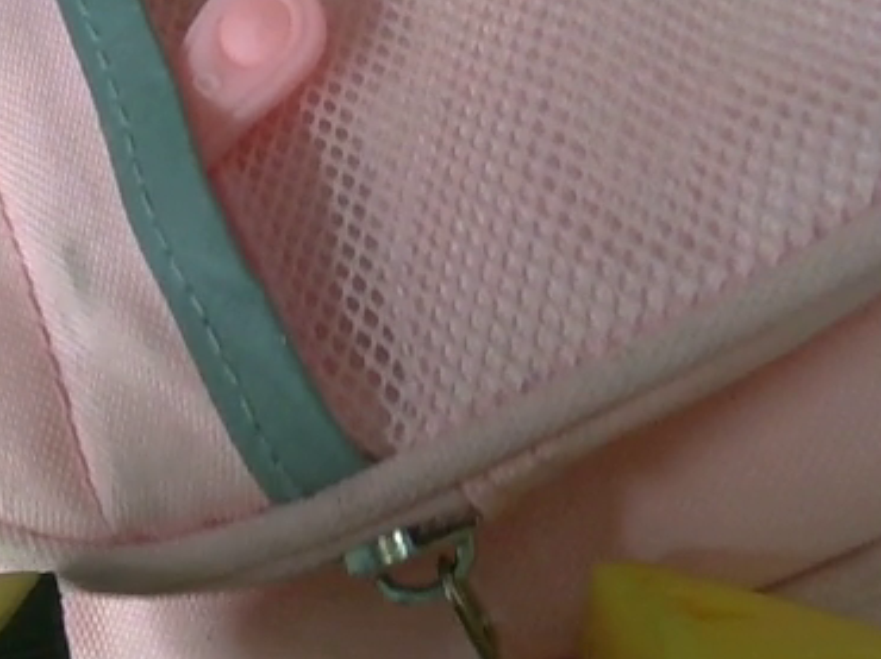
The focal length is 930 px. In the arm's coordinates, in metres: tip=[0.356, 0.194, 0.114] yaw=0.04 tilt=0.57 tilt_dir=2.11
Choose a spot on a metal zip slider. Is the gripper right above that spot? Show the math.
Metal zip slider: pixel (417, 557)
Going straight down, the gripper lands at: (321, 612)
Gap right in the image ≈ 0.012 m
Gap up in the image ≈ 0.010 m
Image right, in the arm's axes = (cos(yaw), sin(yaw)) = (cos(0.04), sin(0.04)) = (0.999, 0.040)
Image up, in the arm's axes = (-sin(yaw), cos(yaw)) = (-0.040, 0.999)
Move = gap right × image right + gap up × image up = 0.012 × (0.999, 0.040) + 0.010 × (-0.040, 0.999) = (0.012, 0.010) m
Target = tip + move = (0.356, 0.194) + (0.012, 0.010) = (0.368, 0.204) m
Length of the move = √(0.012² + 0.010²) = 0.016 m
Lined up (within 0.02 m)? 0.016 < 0.02, so yes
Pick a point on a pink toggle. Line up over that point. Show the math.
Pink toggle: pixel (255, 46)
Going straight down, the gripper lands at: (321, 612)
Gap right in the image ≈ -0.002 m
Gap up in the image ≈ 0.055 m
Image right, in the arm's axes = (cos(yaw), sin(yaw)) = (cos(0.04), sin(0.04)) = (0.999, 0.040)
Image up, in the arm's axes = (-sin(yaw), cos(yaw)) = (-0.040, 0.999)
Move = gap right × image right + gap up × image up = -0.002 × (0.999, 0.040) + 0.055 × (-0.040, 0.999) = (-0.004, 0.055) m
Target = tip + move = (0.356, 0.194) + (-0.004, 0.055) = (0.352, 0.249) m
Length of the move = √((-0.004)² + 0.055²) = 0.055 m
Lined up before the move (within 0.02 m)? 0.055 ≥ 0.02, so no
